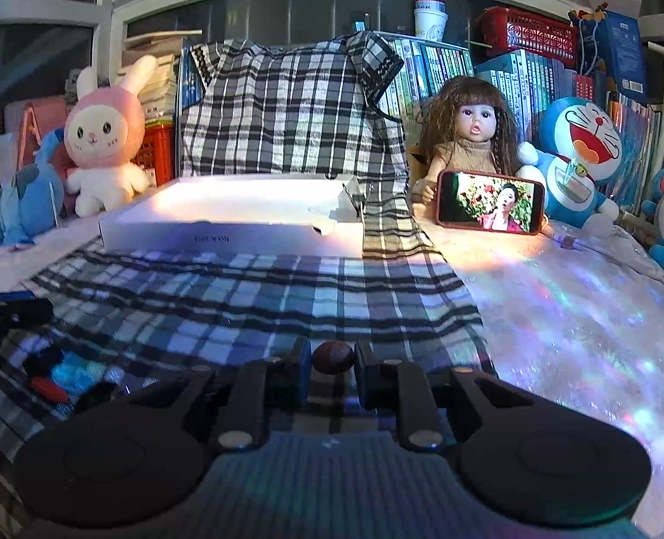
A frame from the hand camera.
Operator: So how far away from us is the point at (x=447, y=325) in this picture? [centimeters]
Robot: 21.2
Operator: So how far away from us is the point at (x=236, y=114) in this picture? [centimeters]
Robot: 50.3
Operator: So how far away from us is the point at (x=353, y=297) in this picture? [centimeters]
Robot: 25.2
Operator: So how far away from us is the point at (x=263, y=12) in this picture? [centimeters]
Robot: 68.1
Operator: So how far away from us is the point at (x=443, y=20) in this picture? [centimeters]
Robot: 53.1
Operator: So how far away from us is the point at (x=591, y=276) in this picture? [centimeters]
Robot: 28.6
